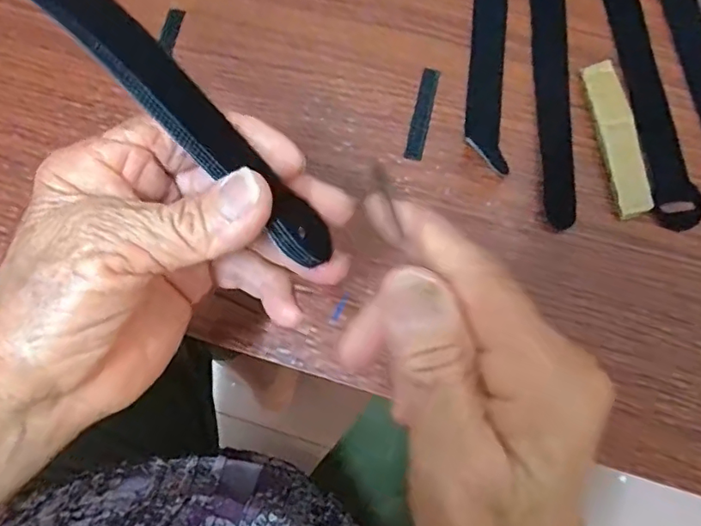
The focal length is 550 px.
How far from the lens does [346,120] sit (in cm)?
30.7

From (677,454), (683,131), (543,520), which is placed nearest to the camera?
(543,520)

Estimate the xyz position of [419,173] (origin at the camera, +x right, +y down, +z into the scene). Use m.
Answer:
(0.038, -0.050, 0.302)

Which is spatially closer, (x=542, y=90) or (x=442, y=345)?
(x=442, y=345)

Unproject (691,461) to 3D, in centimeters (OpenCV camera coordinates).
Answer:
(16.4, 9.6, 26.2)

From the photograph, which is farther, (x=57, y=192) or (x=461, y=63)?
(x=461, y=63)

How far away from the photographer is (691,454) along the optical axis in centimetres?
26.4

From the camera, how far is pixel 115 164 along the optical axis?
18.1cm

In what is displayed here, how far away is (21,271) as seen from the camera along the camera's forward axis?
0.544ft

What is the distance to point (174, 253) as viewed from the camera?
0.561ft

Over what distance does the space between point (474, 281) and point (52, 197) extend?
0.437ft

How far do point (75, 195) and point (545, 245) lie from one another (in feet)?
0.730

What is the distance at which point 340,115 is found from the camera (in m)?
0.307

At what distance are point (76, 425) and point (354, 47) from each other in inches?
9.47

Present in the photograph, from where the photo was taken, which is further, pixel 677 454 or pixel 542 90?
pixel 542 90

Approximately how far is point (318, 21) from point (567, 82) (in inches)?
5.75

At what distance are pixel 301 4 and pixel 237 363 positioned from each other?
22.01 inches

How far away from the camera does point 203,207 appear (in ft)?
0.564

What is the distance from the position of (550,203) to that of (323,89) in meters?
0.140

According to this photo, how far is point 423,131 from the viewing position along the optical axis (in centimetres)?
30.4

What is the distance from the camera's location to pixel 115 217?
16.7 cm

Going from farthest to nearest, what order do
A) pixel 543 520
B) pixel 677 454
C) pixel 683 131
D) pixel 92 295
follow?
pixel 683 131 > pixel 677 454 > pixel 92 295 > pixel 543 520

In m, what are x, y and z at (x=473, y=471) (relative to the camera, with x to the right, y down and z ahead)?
(0.031, 0.053, 0.138)
